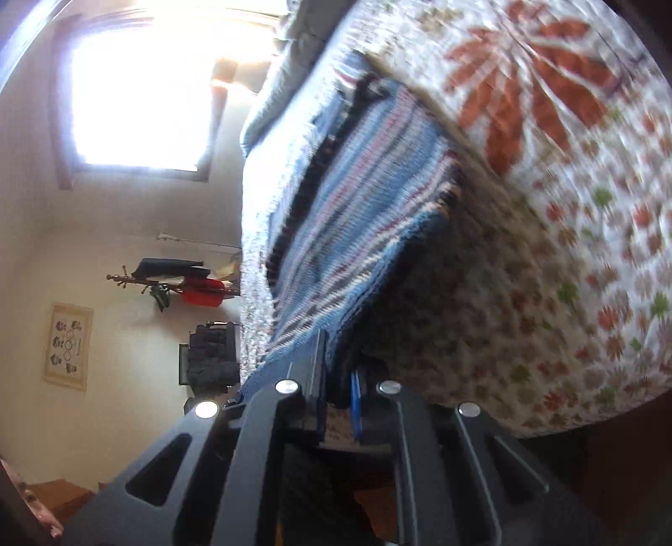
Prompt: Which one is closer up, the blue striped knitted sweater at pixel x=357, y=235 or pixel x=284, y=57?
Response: The blue striped knitted sweater at pixel x=357, y=235.

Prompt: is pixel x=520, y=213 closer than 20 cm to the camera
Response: Yes.

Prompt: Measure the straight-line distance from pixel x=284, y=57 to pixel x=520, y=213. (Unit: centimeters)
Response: 93.9 cm.

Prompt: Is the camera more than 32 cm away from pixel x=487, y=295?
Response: No.

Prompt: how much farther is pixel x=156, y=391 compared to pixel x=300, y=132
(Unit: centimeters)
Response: 106.7 cm.

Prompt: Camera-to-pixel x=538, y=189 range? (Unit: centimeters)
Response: 11.2 cm.

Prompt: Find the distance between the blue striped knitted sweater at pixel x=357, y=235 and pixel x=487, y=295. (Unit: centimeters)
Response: 15.3 cm.

